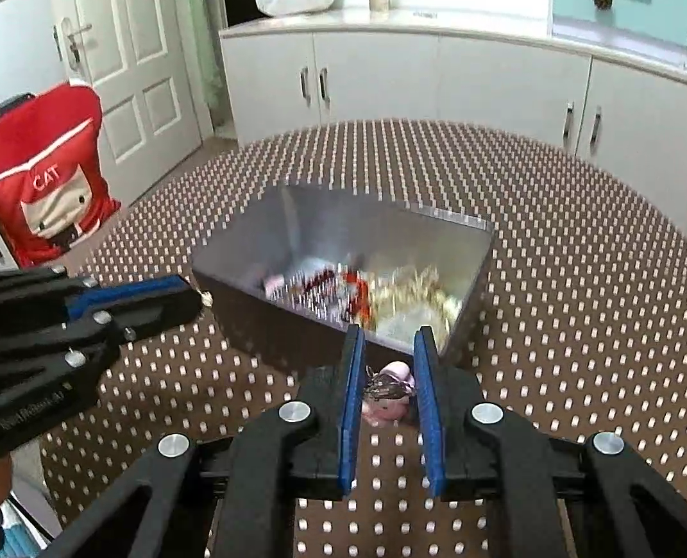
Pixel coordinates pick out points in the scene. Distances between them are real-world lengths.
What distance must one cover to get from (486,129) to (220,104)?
227.6cm

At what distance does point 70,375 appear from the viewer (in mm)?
101

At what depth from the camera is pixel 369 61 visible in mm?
938

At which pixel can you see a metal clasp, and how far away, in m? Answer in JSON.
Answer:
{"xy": [389, 393], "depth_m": 0.118}

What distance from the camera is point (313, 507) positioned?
0.551 ft

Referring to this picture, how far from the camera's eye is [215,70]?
2077 millimetres

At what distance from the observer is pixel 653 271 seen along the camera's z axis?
242 millimetres

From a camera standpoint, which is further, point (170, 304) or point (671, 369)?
point (671, 369)

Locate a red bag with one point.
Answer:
(42, 188)

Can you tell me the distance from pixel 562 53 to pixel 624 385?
0.817 meters

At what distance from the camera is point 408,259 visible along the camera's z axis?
0.800 ft

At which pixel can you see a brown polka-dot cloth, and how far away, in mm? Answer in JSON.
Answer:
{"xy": [581, 284], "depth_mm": 249}

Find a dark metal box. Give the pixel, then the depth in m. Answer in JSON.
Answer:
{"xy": [254, 271], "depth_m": 0.256}

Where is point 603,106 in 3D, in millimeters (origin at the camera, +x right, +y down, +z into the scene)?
(592, -388, 699)

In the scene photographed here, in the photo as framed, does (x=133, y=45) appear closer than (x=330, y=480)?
No

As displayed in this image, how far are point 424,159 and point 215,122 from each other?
2308 millimetres

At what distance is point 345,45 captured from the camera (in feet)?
3.086

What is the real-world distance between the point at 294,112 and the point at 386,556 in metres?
1.224

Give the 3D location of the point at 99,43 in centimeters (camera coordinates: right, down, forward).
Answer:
(-116.4, -101.8, 132.2)

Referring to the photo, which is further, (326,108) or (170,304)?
(326,108)

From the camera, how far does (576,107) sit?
0.739 meters
